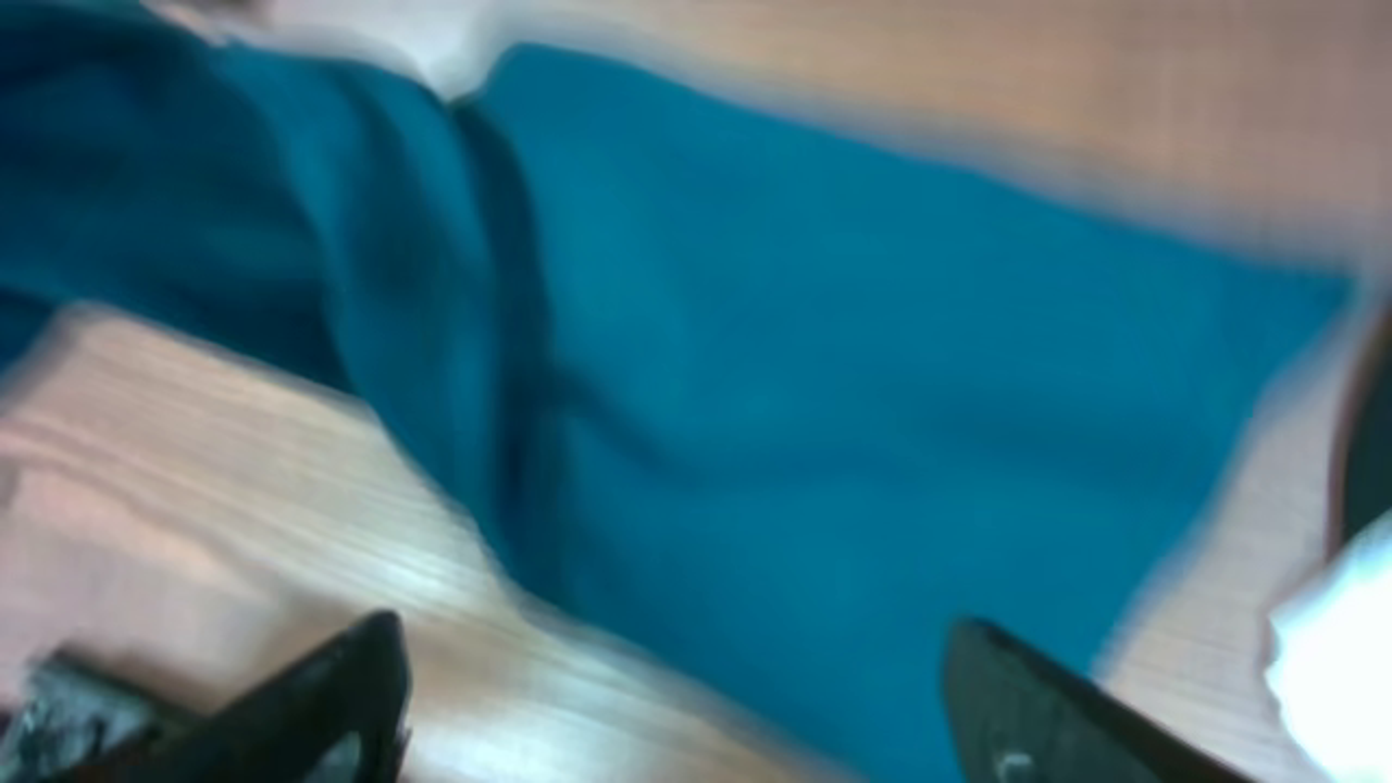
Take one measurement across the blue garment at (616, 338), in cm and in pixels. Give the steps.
Physical size ≈ 27.6 cm
Edges: (539, 597), (691, 91)
Size in pixels = sqrt((691 - 539)^2 + (597 - 91)^2) = 528 px
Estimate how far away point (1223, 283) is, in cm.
28.5
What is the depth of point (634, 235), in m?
0.363
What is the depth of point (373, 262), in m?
0.391
